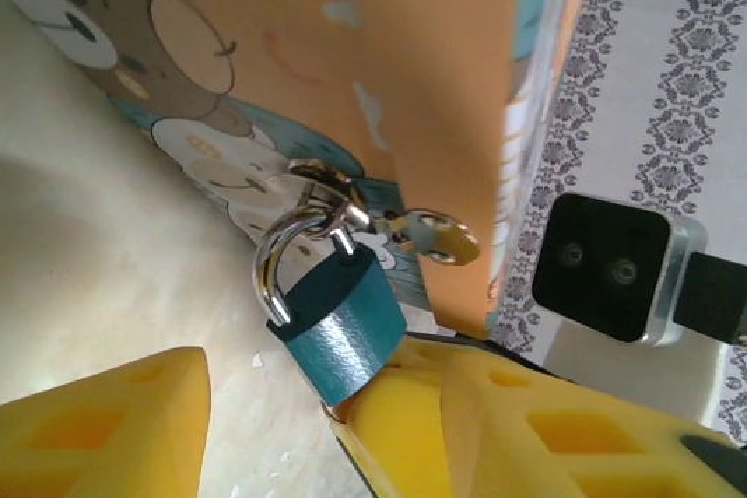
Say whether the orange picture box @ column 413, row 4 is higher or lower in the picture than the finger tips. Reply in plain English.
The orange picture box @ column 413, row 4 is higher in the picture.
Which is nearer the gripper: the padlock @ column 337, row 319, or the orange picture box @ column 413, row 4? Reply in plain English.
The padlock is the closer one.
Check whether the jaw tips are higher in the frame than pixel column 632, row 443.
Yes.
